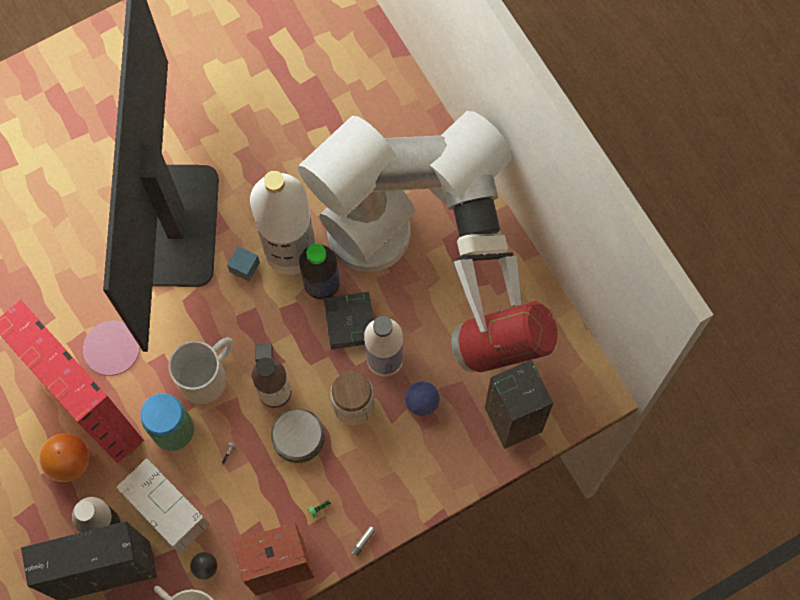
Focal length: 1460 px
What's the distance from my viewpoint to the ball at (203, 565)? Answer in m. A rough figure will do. The z-distance from the camera to the ball at (203, 565) is 2.3 m.
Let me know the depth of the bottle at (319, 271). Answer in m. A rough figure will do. From the viewpoint of this photo, the bottle at (319, 271) is 2.3 m away.
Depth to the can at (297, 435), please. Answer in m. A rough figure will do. Relative to the camera, the can at (297, 435) sits at a depth of 2.3 m.
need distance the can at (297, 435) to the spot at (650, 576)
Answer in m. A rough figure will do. Straight-line distance, the can at (297, 435) to the spot at (650, 576): 1.1 m.
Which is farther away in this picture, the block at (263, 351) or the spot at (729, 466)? Comparing the block at (263, 351) with the spot at (729, 466), the object at greater depth is the spot at (729, 466).
